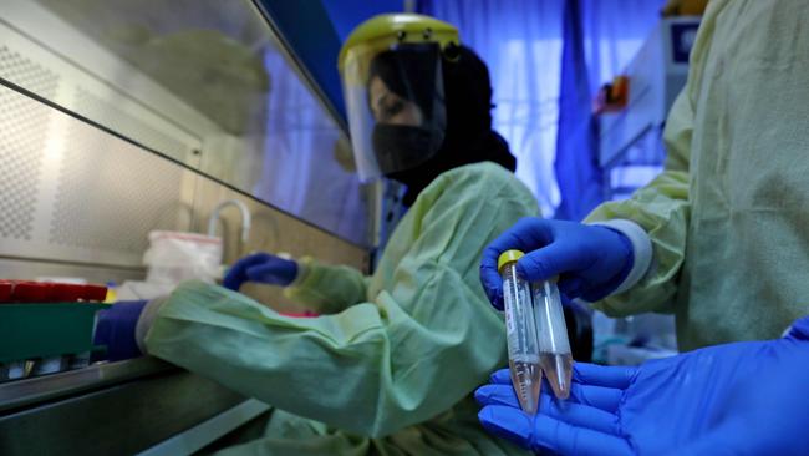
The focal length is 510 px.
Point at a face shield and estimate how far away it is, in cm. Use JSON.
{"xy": [393, 106], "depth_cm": 75.3}
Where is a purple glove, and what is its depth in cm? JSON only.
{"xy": [260, 270], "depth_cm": 82.7}
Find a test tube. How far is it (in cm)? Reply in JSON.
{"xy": [520, 333], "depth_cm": 37.7}
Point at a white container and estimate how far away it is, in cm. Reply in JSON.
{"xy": [182, 257], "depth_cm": 89.3}
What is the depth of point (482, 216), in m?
0.557
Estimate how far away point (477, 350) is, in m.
0.491
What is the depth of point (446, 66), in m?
0.753
